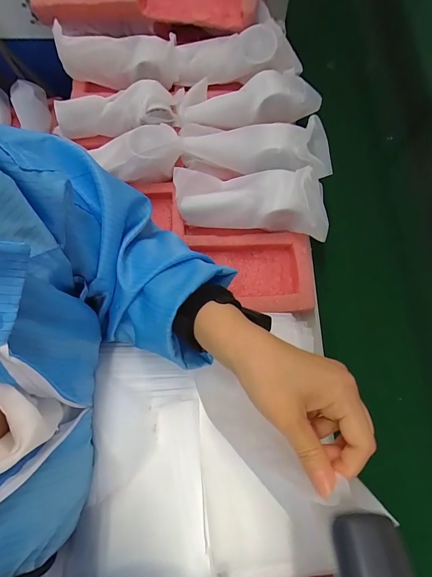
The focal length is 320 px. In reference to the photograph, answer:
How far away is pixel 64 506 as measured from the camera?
0.247m

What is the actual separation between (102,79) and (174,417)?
0.465 meters

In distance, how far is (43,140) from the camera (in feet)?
0.939

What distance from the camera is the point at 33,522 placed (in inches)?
8.35

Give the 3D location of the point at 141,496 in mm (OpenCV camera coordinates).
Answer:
(-71, 200, 305)

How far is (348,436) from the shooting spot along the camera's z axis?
0.218 meters

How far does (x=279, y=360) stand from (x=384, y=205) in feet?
1.174

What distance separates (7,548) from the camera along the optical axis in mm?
195

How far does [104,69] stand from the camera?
426 millimetres

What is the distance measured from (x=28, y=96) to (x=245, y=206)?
25.18 inches

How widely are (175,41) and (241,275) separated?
326 millimetres

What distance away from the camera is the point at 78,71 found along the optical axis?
0.446 metres

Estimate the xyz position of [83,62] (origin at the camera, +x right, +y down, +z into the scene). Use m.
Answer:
(-0.176, -0.301, 0.422)

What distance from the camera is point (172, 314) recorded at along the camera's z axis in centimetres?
26.7

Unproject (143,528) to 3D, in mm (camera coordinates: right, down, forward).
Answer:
(-68, 227, 299)

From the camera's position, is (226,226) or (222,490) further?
(226,226)

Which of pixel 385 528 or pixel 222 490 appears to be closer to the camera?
pixel 385 528

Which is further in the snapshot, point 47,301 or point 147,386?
point 147,386

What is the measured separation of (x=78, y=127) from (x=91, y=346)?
0.308 meters

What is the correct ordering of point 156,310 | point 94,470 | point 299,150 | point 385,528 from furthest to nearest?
point 299,150
point 94,470
point 156,310
point 385,528

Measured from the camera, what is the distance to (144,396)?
0.345 m

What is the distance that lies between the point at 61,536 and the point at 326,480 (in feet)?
0.720

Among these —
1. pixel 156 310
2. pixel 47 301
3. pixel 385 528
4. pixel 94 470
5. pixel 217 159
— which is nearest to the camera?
pixel 385 528
